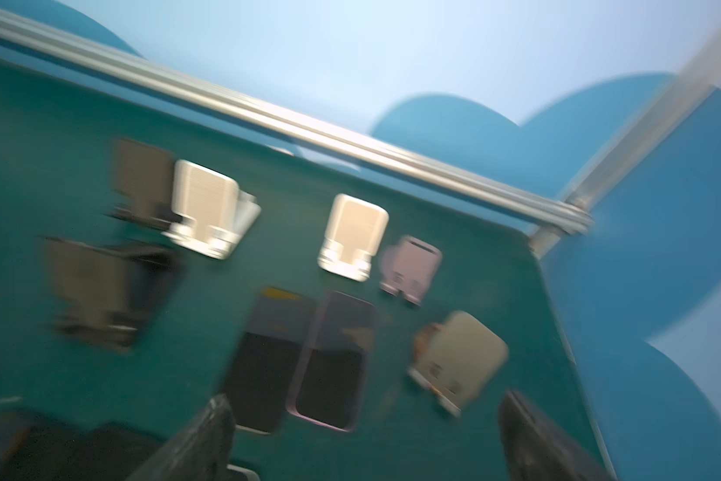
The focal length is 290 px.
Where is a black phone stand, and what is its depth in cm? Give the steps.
Position in the image: (115, 284)
Edge pixels: (110, 348), (114, 247)
Apparent span = sqrt((114 - 110)**2 + (348 - 247)**2) = 101 px
Physical span ~ 10.0 cm
Distance from the camera = focal length * physical span / apparent span = 290 * 10.0 / 101 = 28.7 cm
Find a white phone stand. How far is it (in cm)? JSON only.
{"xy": [220, 211], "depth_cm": 36.4}
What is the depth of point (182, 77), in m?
0.493
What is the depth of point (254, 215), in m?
0.453
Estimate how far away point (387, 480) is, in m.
0.291
